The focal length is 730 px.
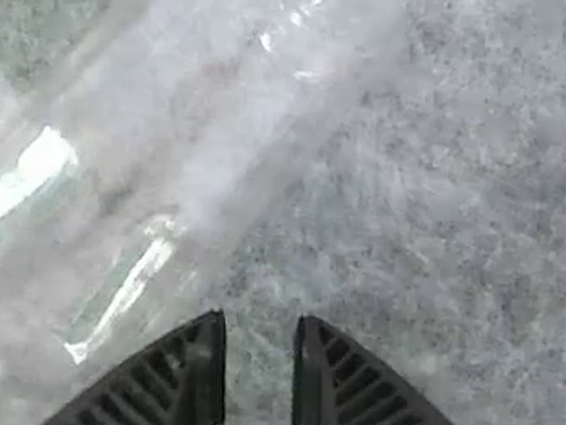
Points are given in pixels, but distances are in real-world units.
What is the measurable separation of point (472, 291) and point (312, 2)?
65mm

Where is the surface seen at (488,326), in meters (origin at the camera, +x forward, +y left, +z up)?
(0.142, -0.040, -0.022)

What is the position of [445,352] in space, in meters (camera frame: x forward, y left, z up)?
(0.141, -0.031, -0.027)

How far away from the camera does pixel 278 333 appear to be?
141mm

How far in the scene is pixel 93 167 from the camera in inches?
5.64

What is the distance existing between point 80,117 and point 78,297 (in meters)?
0.035

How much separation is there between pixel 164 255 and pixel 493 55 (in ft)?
0.250

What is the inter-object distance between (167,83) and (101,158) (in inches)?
0.78

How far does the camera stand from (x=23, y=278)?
0.141 metres

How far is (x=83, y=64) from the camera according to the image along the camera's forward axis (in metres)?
0.145

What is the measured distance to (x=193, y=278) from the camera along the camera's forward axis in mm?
142

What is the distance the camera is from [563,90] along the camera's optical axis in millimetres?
147

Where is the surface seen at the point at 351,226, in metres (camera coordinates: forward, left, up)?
(0.144, -0.013, -0.003)

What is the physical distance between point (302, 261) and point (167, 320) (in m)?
0.028

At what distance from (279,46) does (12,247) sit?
0.215ft

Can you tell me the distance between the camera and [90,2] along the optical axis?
147 mm

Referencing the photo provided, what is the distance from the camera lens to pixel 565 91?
14.7cm

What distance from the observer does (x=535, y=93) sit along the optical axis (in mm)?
147
